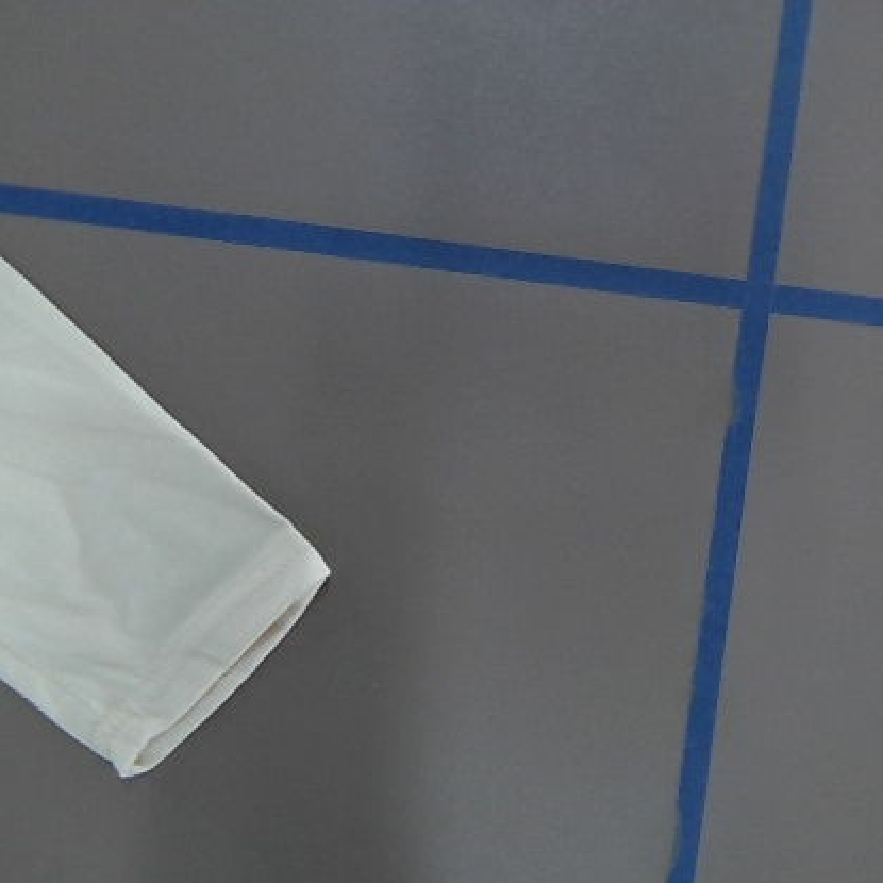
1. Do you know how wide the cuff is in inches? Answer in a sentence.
For the cuff, the width is 1.1 inches.
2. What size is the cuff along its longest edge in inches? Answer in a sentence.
At full length, the cuff measures close to 3.8 inches.
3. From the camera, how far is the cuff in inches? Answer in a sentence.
In this image, the depth of the cuff is roughly 13.0 inches.
